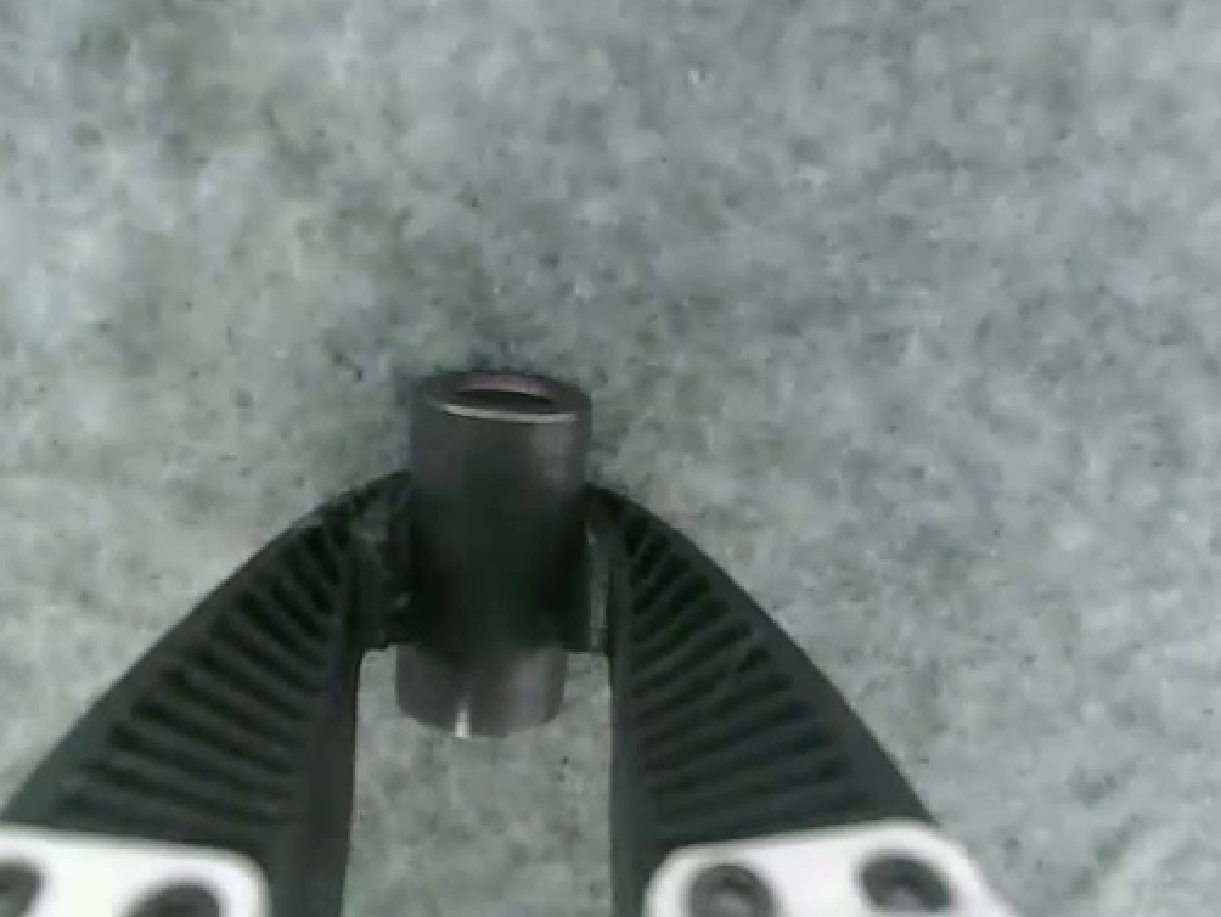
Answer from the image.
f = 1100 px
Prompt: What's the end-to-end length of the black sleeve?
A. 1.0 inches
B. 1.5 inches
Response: B

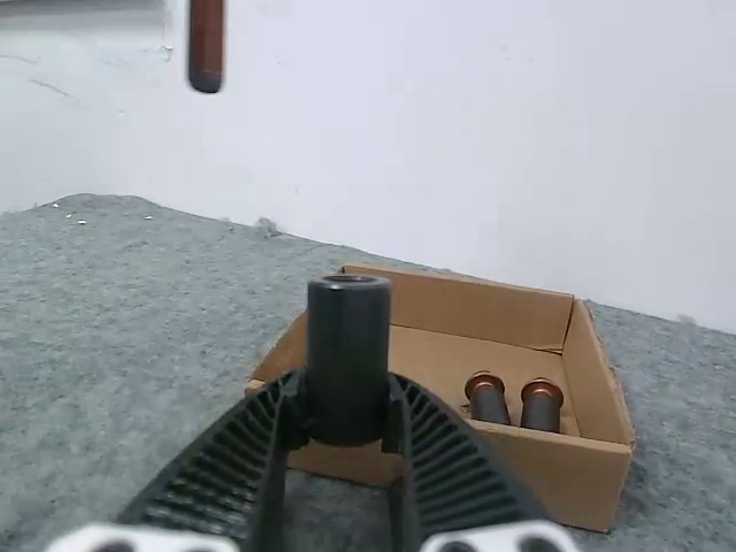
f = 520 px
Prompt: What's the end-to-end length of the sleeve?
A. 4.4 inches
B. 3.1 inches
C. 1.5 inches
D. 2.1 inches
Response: C

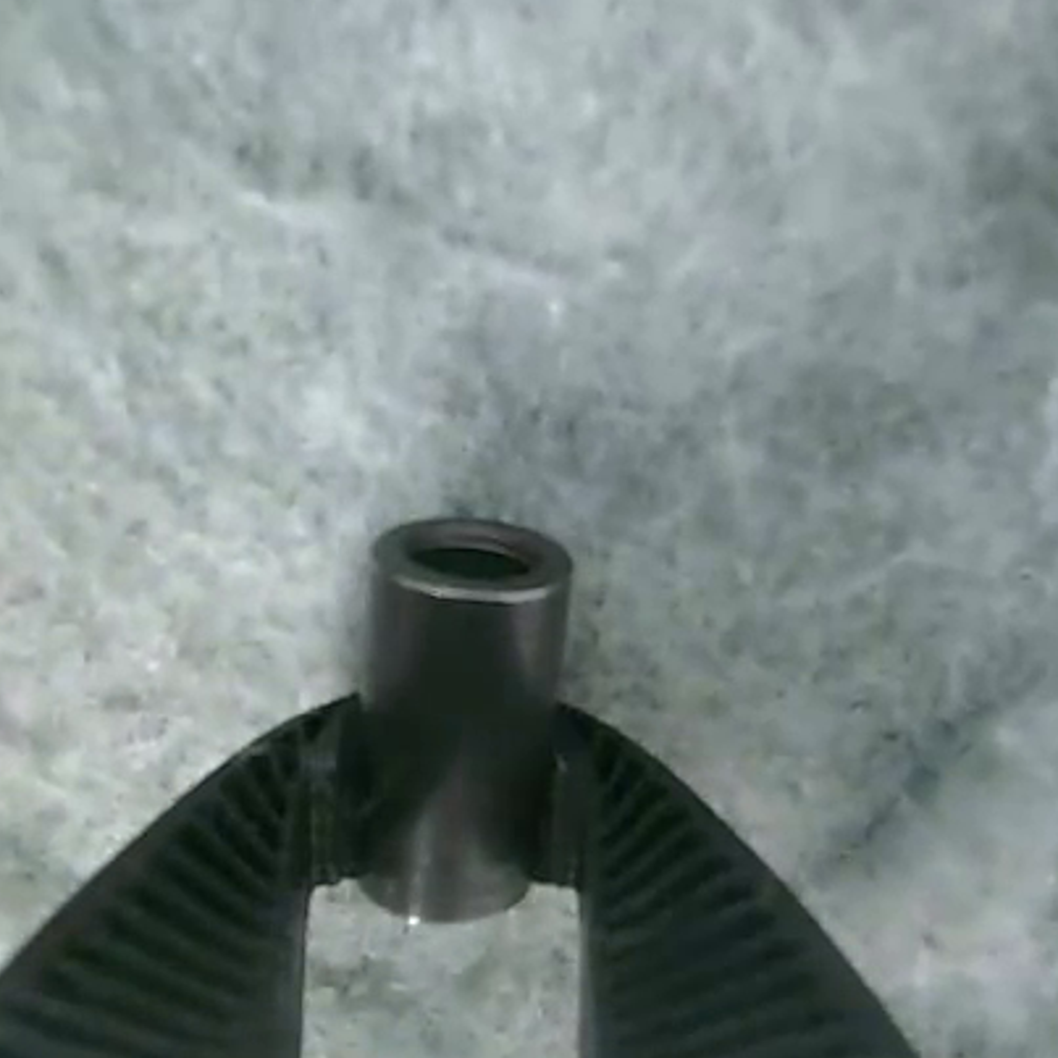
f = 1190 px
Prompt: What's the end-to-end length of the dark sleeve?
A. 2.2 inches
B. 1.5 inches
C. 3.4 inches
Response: B

